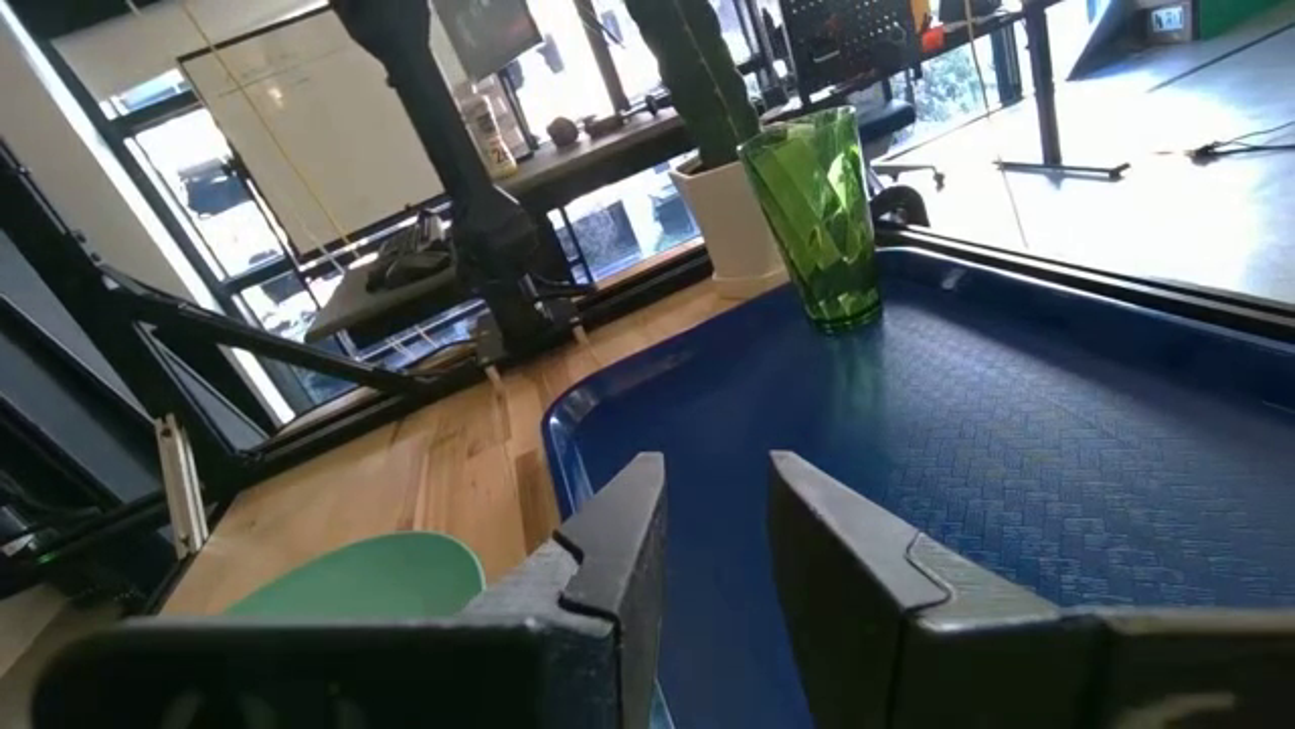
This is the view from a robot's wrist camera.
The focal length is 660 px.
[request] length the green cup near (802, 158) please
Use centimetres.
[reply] Around 16.7 centimetres, longest side.
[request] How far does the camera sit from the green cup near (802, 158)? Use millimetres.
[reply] Its depth is about 479 millimetres.
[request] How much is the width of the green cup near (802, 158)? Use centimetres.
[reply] Around 7.4 centimetres, I'd say.
